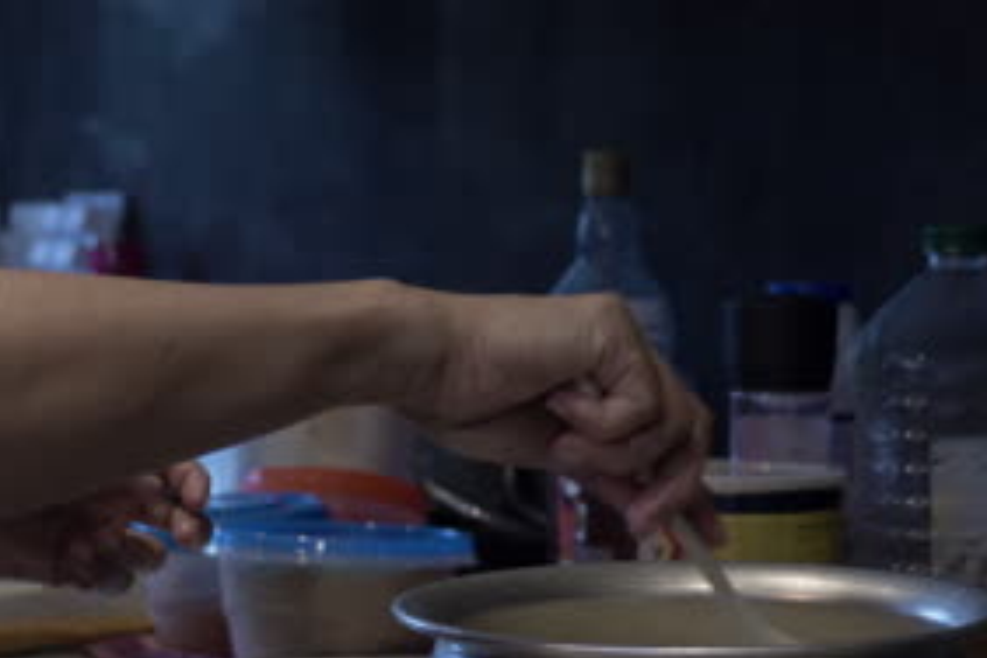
<question>In three-dimensional space, how far apart are the ladle in pot located at [729, 589] and the water bottle located at [978, 456]? Roughly is fine. Answer in a sentence.</question>
<answer>That's roughly 39 cm.</answer>
<question>I'm curious how long the plastic container lid located at [344, 544] is. Roughly is fine. Tell me briefly.</question>
<answer>close to 16 cm</answer>
